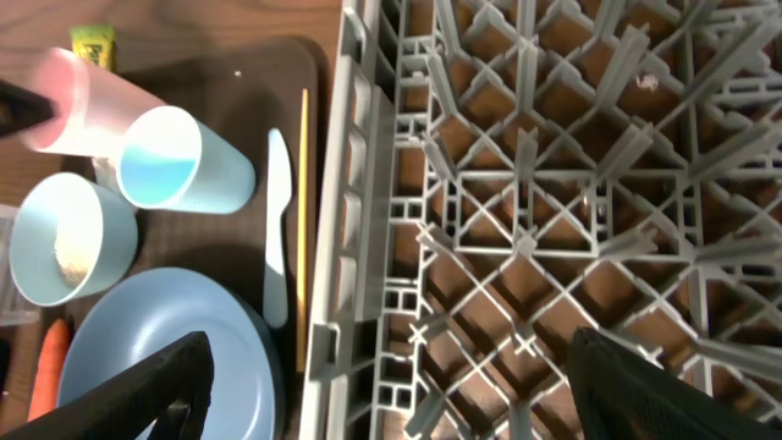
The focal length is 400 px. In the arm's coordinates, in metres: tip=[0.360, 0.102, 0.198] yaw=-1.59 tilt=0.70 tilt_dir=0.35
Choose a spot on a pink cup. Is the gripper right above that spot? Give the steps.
Pink cup: pixel (99, 103)
Spot straight below the gripper: (470, 325)
Error right in the picture: about -0.252 m
Error up in the picture: about 0.156 m
Picture right, in the arm's axes = (cos(yaw), sin(yaw)) = (cos(-1.59), sin(-1.59)) = (-0.019, -1.000)
Picture up, in the arm's axes = (-sin(yaw), cos(yaw)) = (1.000, -0.019)
Move = error right * picture right + error up * picture up = -0.252 * (-0.019, -1.000) + 0.156 * (1.000, -0.019) = (0.161, 0.249) m
Goal = tip + move = (0.360, 0.102) + (0.161, 0.249) = (0.521, 0.351) m
Length of the move = sqrt(0.161^2 + 0.249^2) = 0.297 m
Lined up (within 0.02 m)? 0.297 >= 0.02, so no
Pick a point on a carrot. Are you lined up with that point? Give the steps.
Carrot: pixel (58, 335)
Spot straight below the gripper: (470, 325)
Error right in the picture: about -0.389 m
Error up in the picture: about -0.018 m
Picture right, in the arm's axes = (cos(yaw), sin(yaw)) = (cos(-1.59), sin(-1.59)) = (-0.019, -1.000)
Picture up, in the arm's axes = (-sin(yaw), cos(yaw)) = (1.000, -0.019)
Move = error right * picture right + error up * picture up = -0.389 * (-0.019, -1.000) + (-0.018) * (1.000, -0.019) = (-0.011, 0.389) m
Goal = tip + move = (0.360, 0.102) + (-0.011, 0.389) = (0.349, 0.491) m
Length of the move = sqrt((-0.011)^2 + 0.389^2) = 0.389 m
Lined up (within 0.02 m)? 0.389 >= 0.02, so no
